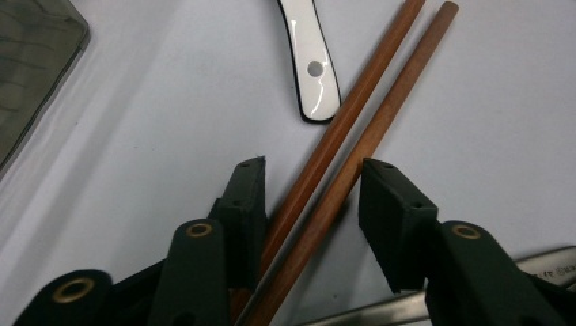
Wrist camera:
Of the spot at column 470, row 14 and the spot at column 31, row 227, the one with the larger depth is the spot at column 470, row 14.
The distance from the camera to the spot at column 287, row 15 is 12.3cm.
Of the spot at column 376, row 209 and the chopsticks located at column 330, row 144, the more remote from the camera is the chopsticks located at column 330, row 144.
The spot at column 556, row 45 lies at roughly 13.7cm from the camera.
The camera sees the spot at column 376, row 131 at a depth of 11.6cm.
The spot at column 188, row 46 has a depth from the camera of 13.4cm.
